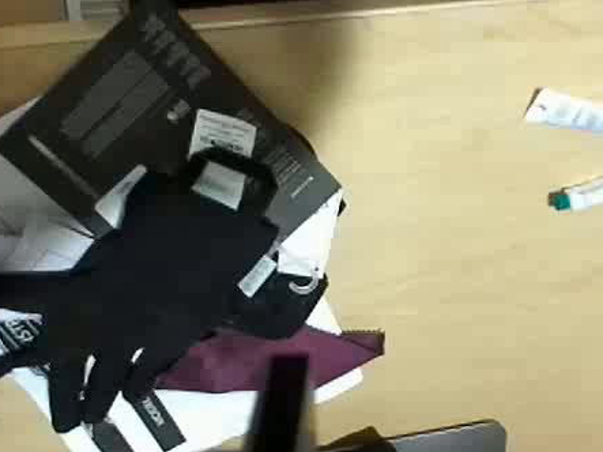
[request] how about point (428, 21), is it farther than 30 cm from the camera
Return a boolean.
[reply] true
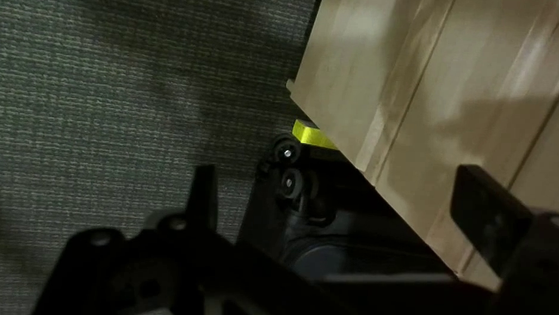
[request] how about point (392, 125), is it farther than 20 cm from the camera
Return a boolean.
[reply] true
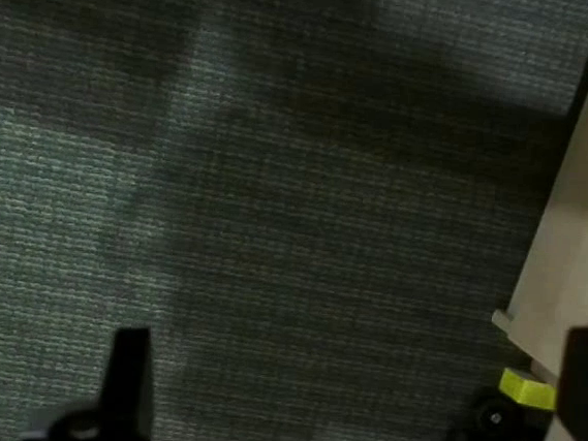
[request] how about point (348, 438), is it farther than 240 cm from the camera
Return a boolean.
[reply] false
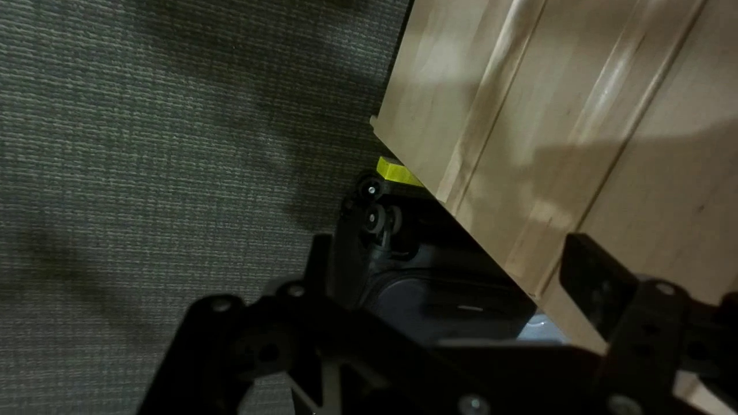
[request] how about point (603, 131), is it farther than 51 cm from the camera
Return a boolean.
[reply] false
